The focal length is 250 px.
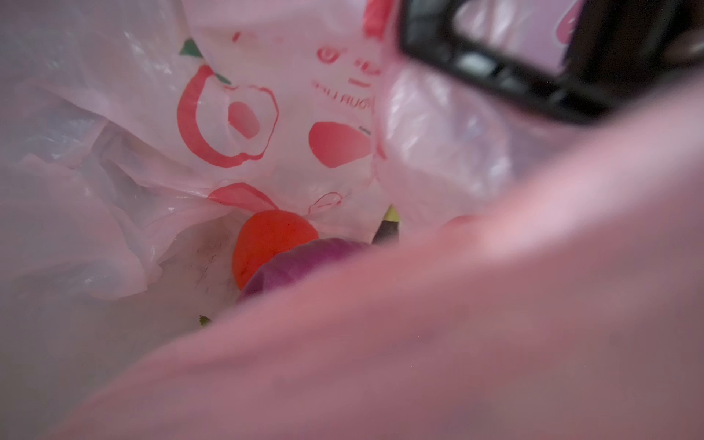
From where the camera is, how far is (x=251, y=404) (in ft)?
0.300

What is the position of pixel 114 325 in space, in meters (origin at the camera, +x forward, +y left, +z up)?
(0.190, 0.175, -0.068)

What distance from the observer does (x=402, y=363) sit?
0.276 ft

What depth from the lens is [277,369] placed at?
3.69 inches

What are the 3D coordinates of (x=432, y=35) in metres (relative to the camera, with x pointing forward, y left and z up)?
(0.058, -0.022, 0.043)

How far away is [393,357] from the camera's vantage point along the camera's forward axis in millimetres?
86

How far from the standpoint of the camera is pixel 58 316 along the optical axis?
0.182 meters

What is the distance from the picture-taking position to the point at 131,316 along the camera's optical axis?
0.194m

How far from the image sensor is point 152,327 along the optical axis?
19.6 cm

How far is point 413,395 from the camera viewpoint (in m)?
0.075

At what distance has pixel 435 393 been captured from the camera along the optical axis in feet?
0.250
